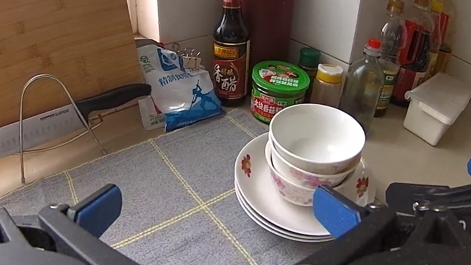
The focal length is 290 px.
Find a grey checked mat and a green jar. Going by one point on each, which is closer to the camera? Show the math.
Grey checked mat: pixel (161, 180), depth ~ 40.1 cm
Green jar: pixel (280, 89), depth ~ 46.9 cm
Depths: 40.1 < 46.9
Answer: grey checked mat
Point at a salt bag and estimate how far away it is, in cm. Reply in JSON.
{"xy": [178, 93], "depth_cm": 49.2}
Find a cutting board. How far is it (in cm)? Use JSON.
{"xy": [23, 41], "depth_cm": 35.1}
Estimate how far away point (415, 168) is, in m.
0.41
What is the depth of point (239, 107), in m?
0.56
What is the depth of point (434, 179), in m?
0.39
